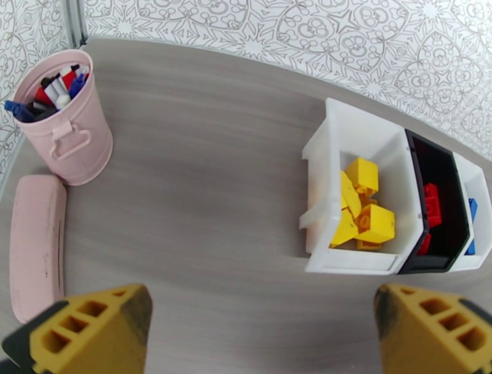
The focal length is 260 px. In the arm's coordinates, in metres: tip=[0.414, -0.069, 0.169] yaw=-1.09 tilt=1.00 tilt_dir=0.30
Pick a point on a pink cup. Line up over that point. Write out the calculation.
Pink cup: pixel (72, 141)
Going straight down, the gripper lands at: (216, 304)
Gap right in the image ≈ -0.150 m
Gap up in the image ≈ 0.114 m
Image right, in the arm's axes = (cos(yaw), sin(yaw)) = (cos(-1.09), sin(-1.09)) = (0.462, -0.887)
Image up, in the arm's axes = (-sin(yaw), cos(yaw)) = (0.887, 0.462)
Move = gap right · image right + gap up · image up = -0.150 · (0.462, -0.887) + 0.114 · (0.887, 0.462) = (0.032, 0.186) m
Target = tip + move = (0.414, -0.069) + (0.032, 0.186) = (0.446, 0.117) m
Length of the move = √(0.032² + 0.186²) = 0.189 m
Lined up already (within 0.02 m)? 0.189 ≥ 0.02, so no
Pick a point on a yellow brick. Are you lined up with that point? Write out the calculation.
Yellow brick: pixel (363, 170)
Going straight down, the gripper lands at: (216, 304)
Gap right in the image ≈ 0.165 m
Gap up in the image ≈ 0.152 m
Image right, in the arm's axes = (cos(yaw), sin(yaw)) = (cos(-1.09), sin(-1.09)) = (0.462, -0.887)
Image up, in the arm's axes = (-sin(yaw), cos(yaw)) = (0.887, 0.462)
Move = gap right · image right + gap up · image up = 0.165 · (0.462, -0.887) + 0.152 · (0.887, 0.462) = (0.211, -0.076) m
Target = tip + move = (0.414, -0.069) + (0.211, -0.076) = (0.625, -0.145) m
Length of the move = √(0.211² + (-0.076)²) = 0.224 m
Lined up (within 0.02 m)? 0.224 ≥ 0.02, so no
